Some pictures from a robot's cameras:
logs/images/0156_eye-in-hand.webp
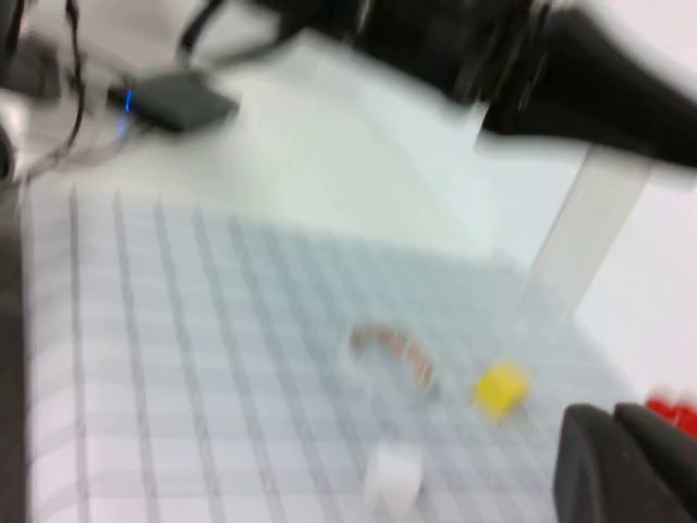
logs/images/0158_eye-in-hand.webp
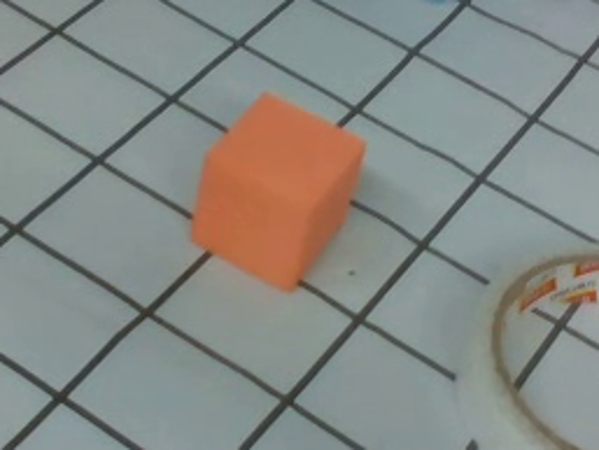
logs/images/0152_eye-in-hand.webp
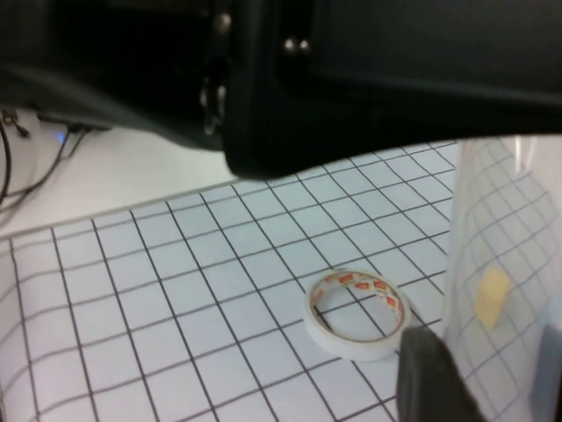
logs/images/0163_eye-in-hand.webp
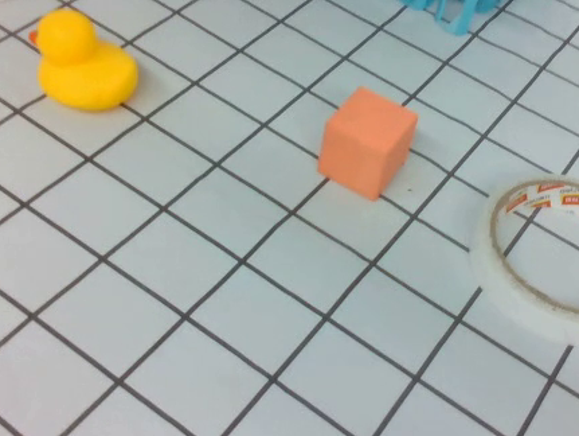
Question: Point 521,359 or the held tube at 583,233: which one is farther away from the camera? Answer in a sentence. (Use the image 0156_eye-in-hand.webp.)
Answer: Of point 521,359 and the held tube at 583,233, the camera is farther from the held tube at 583,233.

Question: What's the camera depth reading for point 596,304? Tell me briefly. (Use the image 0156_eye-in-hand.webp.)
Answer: The z-distance from the camera to point 596,304 is 77.9cm.

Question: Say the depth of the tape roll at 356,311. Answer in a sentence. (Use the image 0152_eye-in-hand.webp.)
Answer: The z-distance from the camera to the tape roll at 356,311 is 47.6cm.

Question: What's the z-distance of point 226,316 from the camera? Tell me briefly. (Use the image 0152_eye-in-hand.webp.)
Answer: The range from the camera to point 226,316 is 46.8cm.

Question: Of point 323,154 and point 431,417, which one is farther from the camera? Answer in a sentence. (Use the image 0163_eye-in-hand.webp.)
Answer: Measured from the camera, the farther of point 431,417 and point 323,154 is point 323,154.

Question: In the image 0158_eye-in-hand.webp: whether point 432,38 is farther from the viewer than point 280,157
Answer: Yes.

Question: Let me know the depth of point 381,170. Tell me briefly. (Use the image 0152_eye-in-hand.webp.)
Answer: In camera coordinates, point 381,170 has a depth of 64.9cm.

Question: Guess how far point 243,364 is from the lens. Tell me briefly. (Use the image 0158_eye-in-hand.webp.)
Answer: Point 243,364 sits 40.1cm from the camera.

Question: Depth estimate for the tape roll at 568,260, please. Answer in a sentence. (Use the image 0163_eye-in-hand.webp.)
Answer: From the lens, the tape roll at 568,260 is about 41.4cm away.

